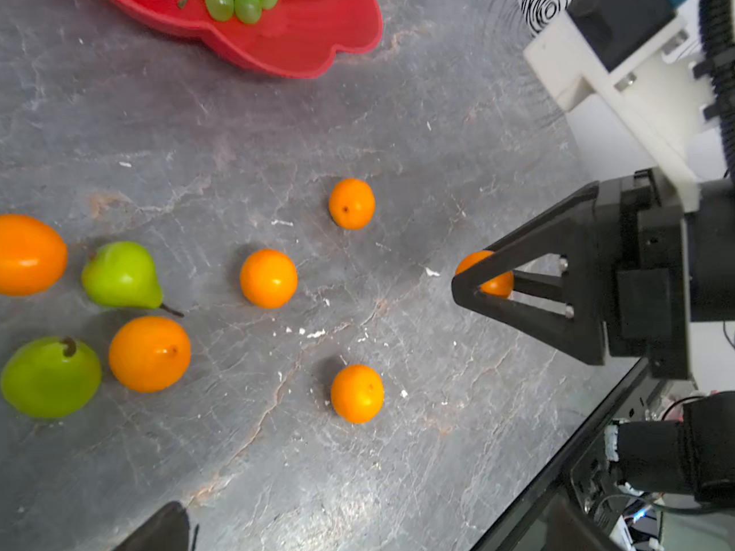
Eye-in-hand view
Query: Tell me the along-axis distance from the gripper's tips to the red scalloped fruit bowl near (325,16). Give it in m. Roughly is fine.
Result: Roughly 0.31 m.
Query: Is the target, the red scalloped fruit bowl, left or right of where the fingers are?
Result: It's left for the red scalloped fruit bowl.
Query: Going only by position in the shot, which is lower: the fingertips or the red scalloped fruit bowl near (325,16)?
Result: The fingertips are lower in the shot.
